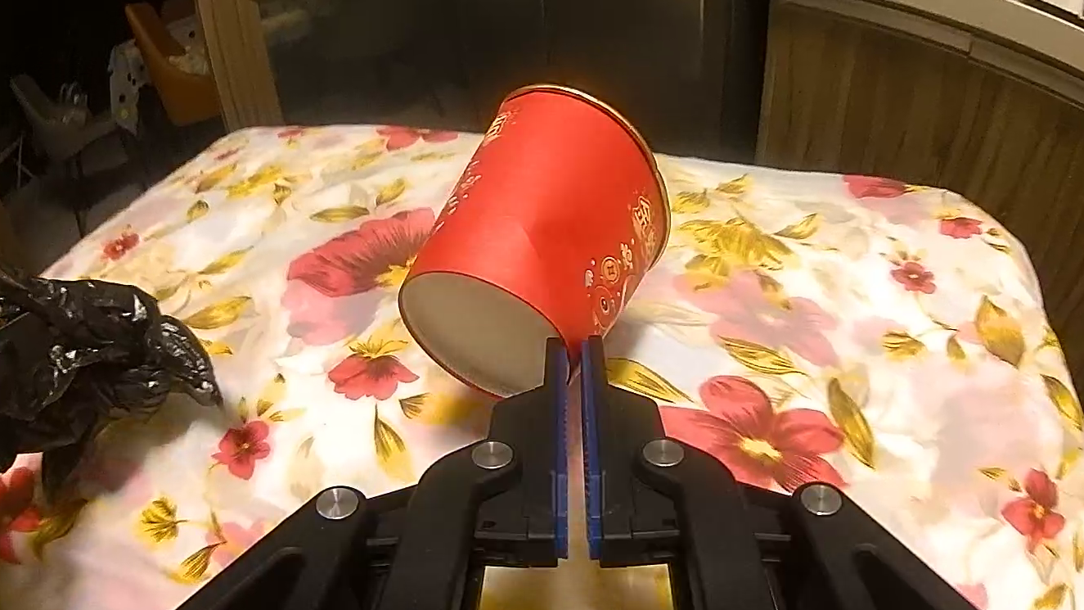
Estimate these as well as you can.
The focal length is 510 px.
the red paper cup @ 543,230 depth ... 0.129 m
the red paper cup @ 543,230 breadth ... 0.060 m
straight-line distance the floral tablecloth @ 862,271 to the red paper cup @ 543,230 ... 0.228 m
